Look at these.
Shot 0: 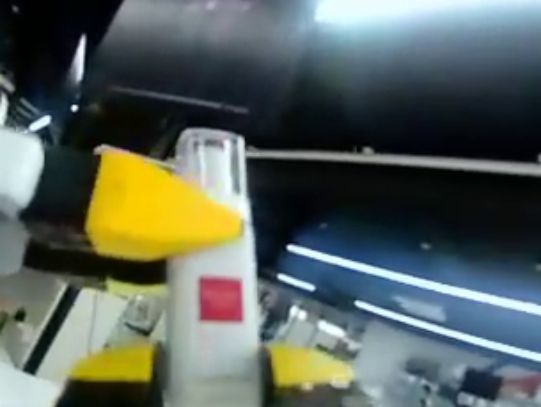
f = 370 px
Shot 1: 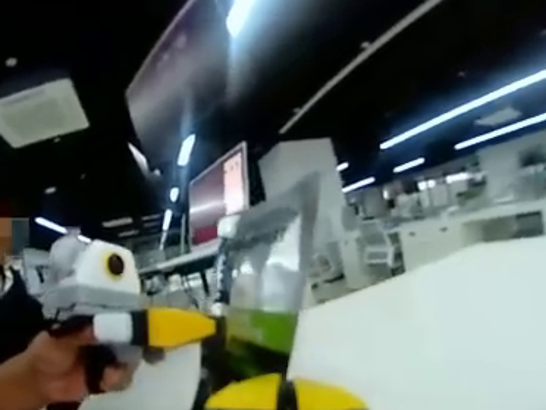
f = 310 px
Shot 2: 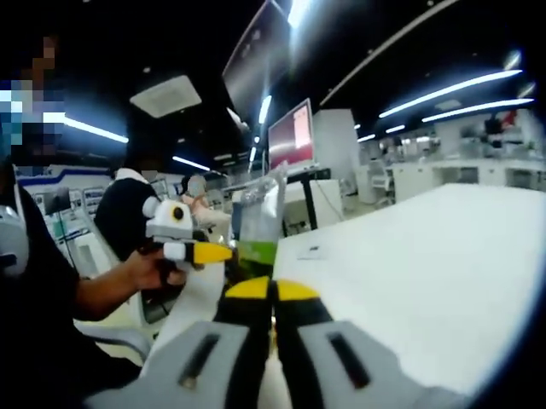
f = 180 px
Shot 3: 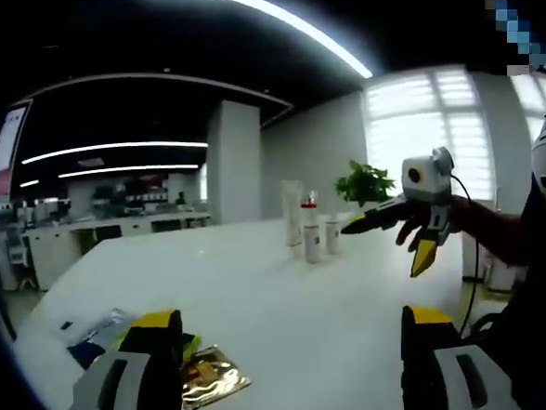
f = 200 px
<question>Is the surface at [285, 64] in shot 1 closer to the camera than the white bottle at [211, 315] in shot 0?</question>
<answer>no</answer>
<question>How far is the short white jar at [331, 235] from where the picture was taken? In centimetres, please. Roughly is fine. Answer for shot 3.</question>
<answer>47 centimeters</answer>
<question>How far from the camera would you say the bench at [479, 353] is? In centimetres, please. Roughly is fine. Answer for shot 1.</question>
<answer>26 centimeters</answer>
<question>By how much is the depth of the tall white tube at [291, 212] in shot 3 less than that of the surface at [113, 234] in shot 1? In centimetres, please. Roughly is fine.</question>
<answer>452 centimeters</answer>
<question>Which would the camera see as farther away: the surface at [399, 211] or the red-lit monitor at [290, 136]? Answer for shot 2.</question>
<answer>the red-lit monitor at [290, 136]</answer>
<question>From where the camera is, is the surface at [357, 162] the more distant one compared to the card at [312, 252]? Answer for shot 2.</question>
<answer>yes</answer>
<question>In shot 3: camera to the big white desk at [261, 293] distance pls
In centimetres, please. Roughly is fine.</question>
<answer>29 centimeters</answer>
